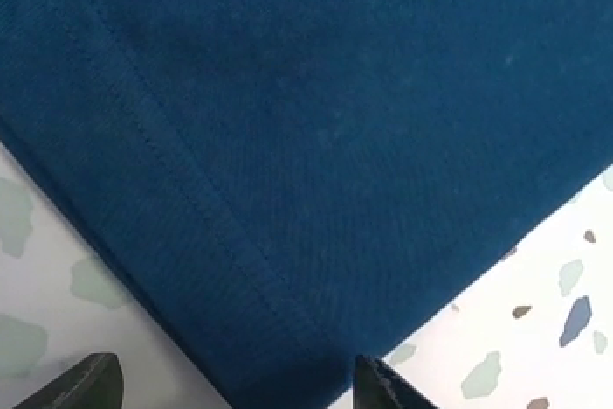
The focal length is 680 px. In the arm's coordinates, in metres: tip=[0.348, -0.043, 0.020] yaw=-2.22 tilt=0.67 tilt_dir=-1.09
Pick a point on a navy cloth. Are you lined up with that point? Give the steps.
Navy cloth: pixel (304, 67)
Where the gripper would land if lowered vertically: (220, 350)
Error right in the image ≈ 0.020 m
Error up in the image ≈ 0.064 m
Image right, in the arm's axes = (cos(yaw), sin(yaw)) = (cos(-2.22), sin(-2.22)) = (-0.605, -0.797)
Image up, in the arm's axes = (-sin(yaw), cos(yaw)) = (0.797, -0.605)
Move = error right · image right + error up · image up = 0.020 · (-0.605, -0.797) + 0.064 · (0.797, -0.605) = (0.039, -0.055) m
Goal = tip + move = (0.348, -0.043) + (0.039, -0.055) = (0.387, -0.098) m
Length of the move = √(0.039² + (-0.055)²) = 0.067 m
Lined up (within 0.02 m)? 0.067 ≥ 0.02, so no
